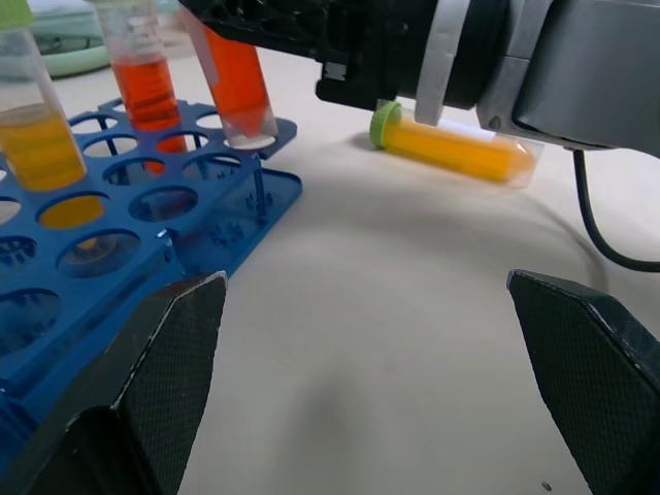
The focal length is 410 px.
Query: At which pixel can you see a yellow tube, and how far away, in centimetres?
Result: x=454, y=140, 27.3cm
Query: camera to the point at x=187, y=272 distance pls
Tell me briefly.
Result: The distance from the camera to the point at x=187, y=272 is 19.2cm.
